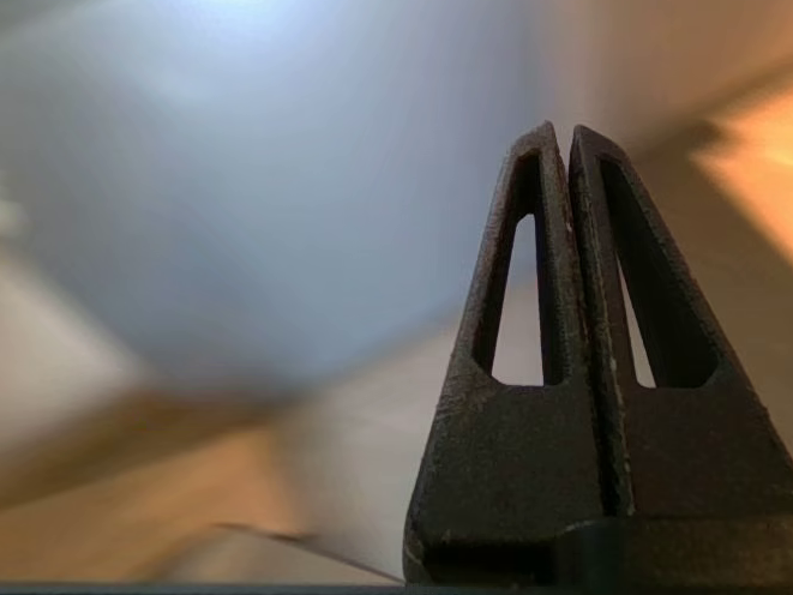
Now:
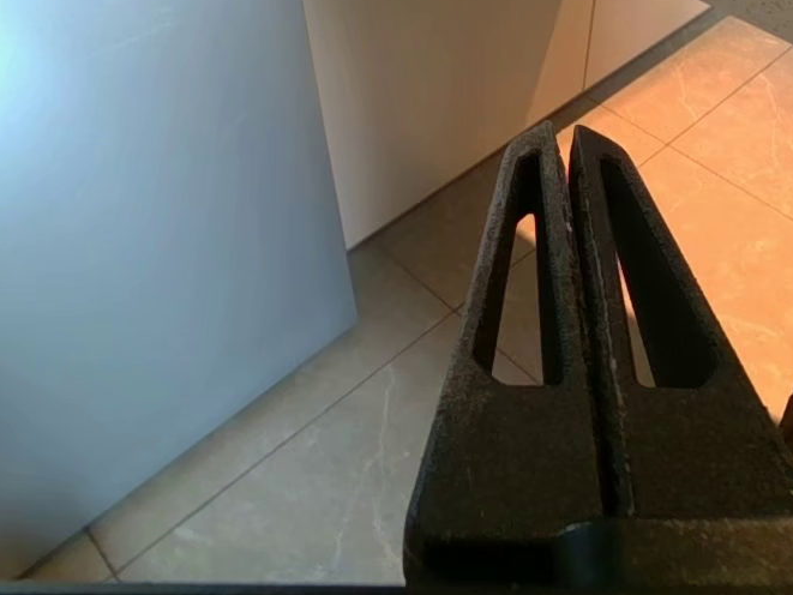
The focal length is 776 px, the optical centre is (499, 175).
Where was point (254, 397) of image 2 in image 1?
[443, 308]
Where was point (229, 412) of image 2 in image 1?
[420, 317]
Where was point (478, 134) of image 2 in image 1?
[695, 83]
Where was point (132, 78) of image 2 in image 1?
[372, 29]
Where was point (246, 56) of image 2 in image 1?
[478, 10]
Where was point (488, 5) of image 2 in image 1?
out of view
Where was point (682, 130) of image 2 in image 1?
out of view
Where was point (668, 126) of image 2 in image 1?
out of view
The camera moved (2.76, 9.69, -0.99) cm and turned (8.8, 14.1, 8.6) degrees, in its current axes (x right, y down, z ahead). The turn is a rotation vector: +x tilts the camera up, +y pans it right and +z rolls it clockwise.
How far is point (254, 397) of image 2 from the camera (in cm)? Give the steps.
In image 1: (443, 308)
Lens distortion: small
Corrected for the turn = (443, 308) rotated by (-8.8, -14.1, -8.6) degrees = (270, 468)
Parallax in y = 468 - 397 = 71 px
Pixels from centre = 468 - 175 = 293 px
Depth = (focal length × move down - pixels from centre × move ahead) / parallax = (776 × 9.69 - 293 × (-0.99)) / 71 = (7519.44 - (-290.07)) / 71 = 7809.51 / 71 = 110.0 cm
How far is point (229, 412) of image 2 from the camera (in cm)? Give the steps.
In image 1: (420, 317)
Lens distortion: small
Corrected for the turn = (420, 317) rotated by (-8.8, -14.1, -8.6) degrees = (245, 484)
Parallax in y = 484 - 412 = 72 px
Pixels from centre = 484 - 175 = 309 px
Depth = (focal length × move down - pixels from centre × move ahead) / parallax = (776 × 9.69 - 309 × (-0.99)) / 72 = (7519.44 - (-305.91)) / 72 = 7825.35 / 72 = 108.7 cm
